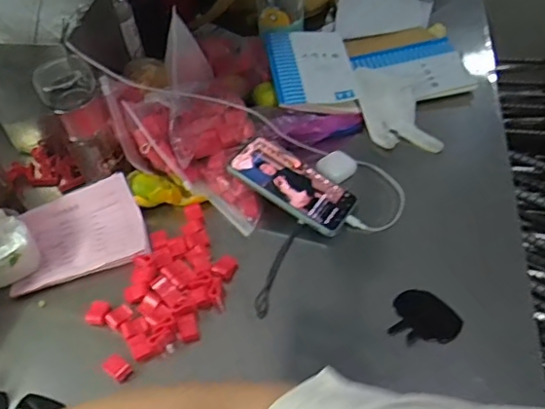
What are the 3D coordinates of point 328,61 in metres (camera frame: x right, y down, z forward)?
(0.084, -0.215, 0.857)

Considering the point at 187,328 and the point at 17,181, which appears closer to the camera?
the point at 187,328

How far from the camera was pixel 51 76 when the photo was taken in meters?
0.660

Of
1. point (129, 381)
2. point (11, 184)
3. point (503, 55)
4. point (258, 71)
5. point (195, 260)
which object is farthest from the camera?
point (503, 55)

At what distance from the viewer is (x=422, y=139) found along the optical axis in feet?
2.531

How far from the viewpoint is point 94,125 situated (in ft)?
2.262

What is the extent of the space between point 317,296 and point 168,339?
0.536 meters

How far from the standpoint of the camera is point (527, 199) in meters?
0.881

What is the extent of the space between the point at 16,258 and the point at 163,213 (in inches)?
7.36

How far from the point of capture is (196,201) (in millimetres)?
747

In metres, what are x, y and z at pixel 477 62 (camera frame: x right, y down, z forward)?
(0.336, -0.232, 0.933)

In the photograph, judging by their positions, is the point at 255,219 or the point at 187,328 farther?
the point at 255,219

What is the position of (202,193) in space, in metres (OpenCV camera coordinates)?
(-0.092, -0.015, 0.750)

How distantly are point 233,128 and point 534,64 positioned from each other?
87.4 cm

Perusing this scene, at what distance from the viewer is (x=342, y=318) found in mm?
1108

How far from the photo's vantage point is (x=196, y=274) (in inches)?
26.34

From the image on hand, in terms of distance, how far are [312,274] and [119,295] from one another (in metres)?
0.505

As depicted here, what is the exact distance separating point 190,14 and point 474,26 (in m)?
0.495

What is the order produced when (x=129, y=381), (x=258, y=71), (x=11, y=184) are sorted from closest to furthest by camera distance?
(x=129, y=381) → (x=11, y=184) → (x=258, y=71)

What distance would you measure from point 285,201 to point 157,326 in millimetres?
209

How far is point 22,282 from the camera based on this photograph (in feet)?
2.288

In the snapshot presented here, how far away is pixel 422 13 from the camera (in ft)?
3.116

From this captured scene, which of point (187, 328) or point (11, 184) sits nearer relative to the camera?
point (187, 328)
